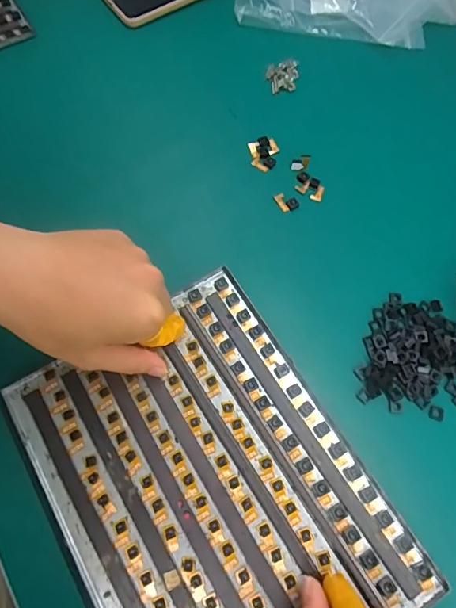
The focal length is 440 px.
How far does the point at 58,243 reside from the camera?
241 mm

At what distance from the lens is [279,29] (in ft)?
1.457

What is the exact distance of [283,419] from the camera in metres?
0.309

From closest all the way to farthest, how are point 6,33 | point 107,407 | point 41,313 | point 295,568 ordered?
point 41,313 → point 295,568 → point 107,407 → point 6,33

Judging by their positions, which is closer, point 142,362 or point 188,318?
point 142,362

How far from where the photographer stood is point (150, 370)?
29.4cm

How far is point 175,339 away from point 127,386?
0.046 m

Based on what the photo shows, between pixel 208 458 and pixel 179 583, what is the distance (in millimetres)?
72

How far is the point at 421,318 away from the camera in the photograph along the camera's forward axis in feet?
1.110

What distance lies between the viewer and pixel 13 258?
0.736ft

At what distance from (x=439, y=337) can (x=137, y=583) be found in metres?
0.260

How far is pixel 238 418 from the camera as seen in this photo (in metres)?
0.308

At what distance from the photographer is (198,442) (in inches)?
11.92

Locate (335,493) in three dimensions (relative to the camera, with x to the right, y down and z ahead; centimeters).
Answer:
(6.9, 12.3, 29.3)

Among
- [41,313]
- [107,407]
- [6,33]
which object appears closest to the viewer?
[41,313]

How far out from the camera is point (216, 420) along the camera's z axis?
0.308 metres

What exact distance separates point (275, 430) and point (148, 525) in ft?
0.328

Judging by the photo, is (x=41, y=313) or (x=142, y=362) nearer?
(x=41, y=313)

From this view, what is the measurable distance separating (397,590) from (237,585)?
0.095m

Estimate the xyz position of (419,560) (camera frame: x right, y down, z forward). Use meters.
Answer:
(0.117, 0.157, 0.281)

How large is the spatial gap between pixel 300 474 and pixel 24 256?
0.217 meters

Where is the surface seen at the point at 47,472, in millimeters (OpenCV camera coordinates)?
(-118, 109, 292)

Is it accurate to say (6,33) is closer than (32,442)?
No
